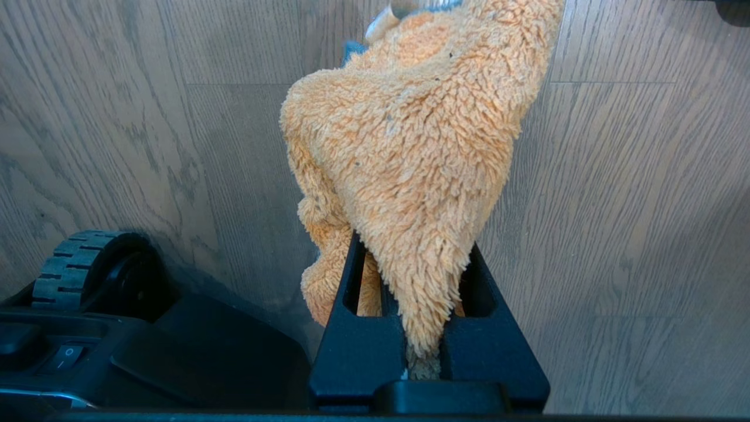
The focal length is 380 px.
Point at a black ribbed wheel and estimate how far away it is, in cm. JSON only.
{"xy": [77, 268], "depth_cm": 38.0}
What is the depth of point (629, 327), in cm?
51.6
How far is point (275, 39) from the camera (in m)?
0.34
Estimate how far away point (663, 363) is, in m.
0.55
